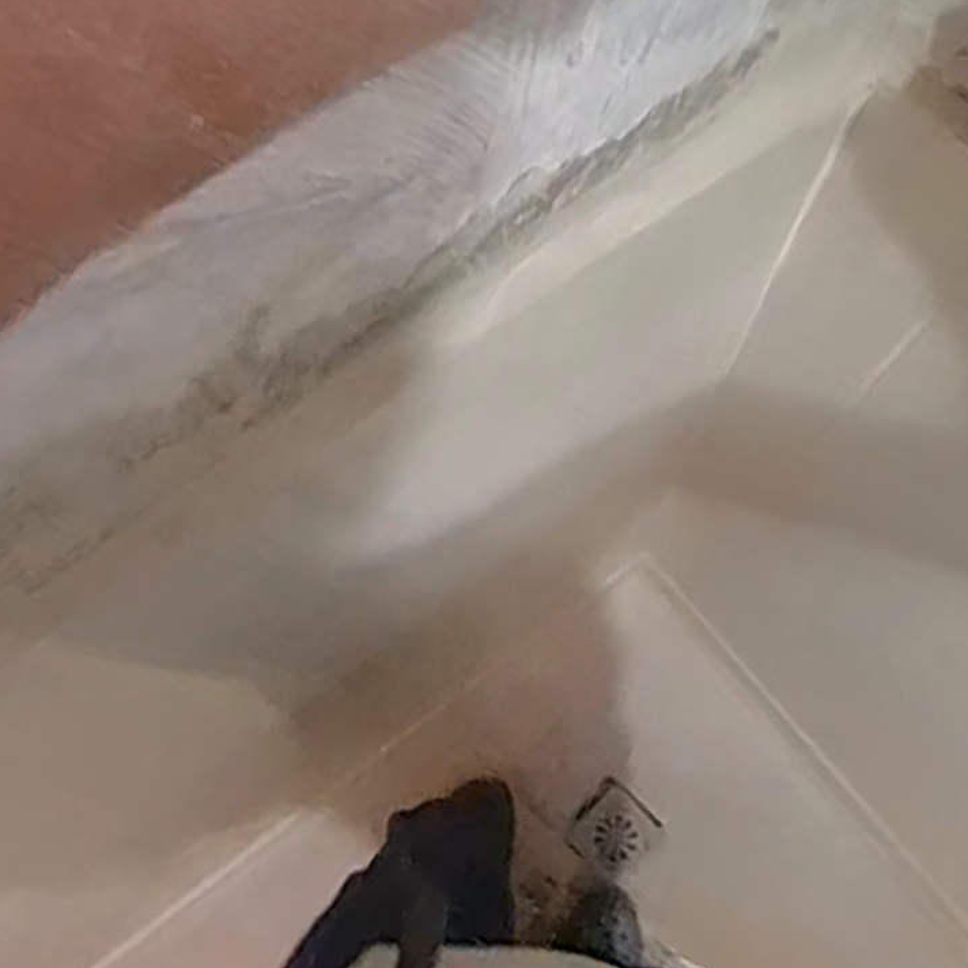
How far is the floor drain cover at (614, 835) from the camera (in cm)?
143.5
